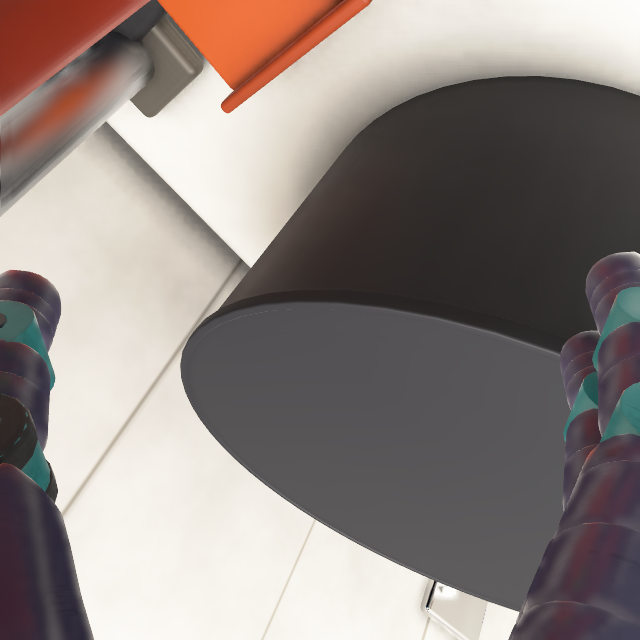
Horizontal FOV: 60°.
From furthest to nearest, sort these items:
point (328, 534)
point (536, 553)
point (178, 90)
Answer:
1. point (328, 534)
2. point (178, 90)
3. point (536, 553)

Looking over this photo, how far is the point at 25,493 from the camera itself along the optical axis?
0.070 m

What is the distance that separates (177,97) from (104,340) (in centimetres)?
26.6

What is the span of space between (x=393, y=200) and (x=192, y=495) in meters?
0.465

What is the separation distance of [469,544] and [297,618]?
1.196 feet

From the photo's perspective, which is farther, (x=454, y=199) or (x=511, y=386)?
(x=454, y=199)

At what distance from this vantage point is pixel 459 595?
3.013 ft

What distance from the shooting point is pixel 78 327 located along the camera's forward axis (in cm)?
58.5

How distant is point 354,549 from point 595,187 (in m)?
0.651

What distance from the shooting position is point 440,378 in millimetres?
280

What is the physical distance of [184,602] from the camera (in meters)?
0.618

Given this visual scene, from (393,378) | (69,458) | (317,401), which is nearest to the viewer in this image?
(393,378)

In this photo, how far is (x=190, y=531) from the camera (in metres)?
0.635

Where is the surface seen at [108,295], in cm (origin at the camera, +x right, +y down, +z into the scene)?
(-23.5, -2.7, 61.2)

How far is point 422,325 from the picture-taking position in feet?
0.829

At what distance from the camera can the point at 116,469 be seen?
589 millimetres

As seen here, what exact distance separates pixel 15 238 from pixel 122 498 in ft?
0.959

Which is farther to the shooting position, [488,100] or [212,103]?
[212,103]

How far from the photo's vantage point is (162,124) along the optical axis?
1.893 ft

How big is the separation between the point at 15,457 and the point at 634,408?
0.271 feet

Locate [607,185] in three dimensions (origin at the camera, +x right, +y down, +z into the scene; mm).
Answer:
(158, -74, 302)

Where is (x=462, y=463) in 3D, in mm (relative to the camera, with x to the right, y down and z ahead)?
(89, 90, 344)

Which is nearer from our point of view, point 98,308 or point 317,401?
point 317,401
